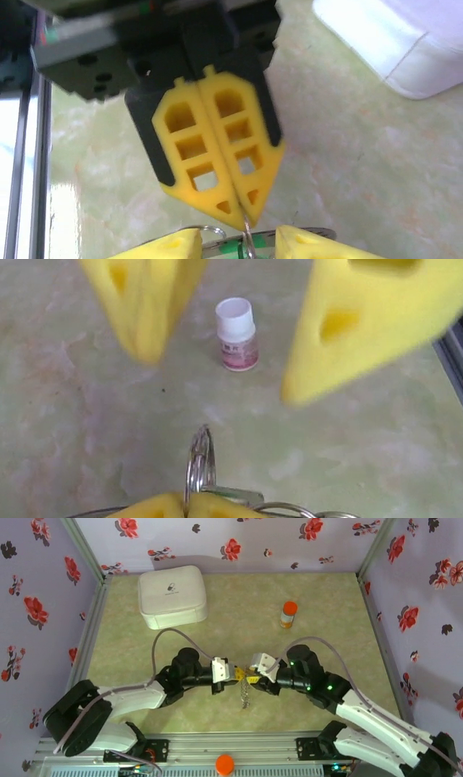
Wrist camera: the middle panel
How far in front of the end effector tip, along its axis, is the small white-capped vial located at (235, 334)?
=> The small white-capped vial located at (235, 334): 8.5 in.
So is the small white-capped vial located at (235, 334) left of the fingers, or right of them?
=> Easy: right.
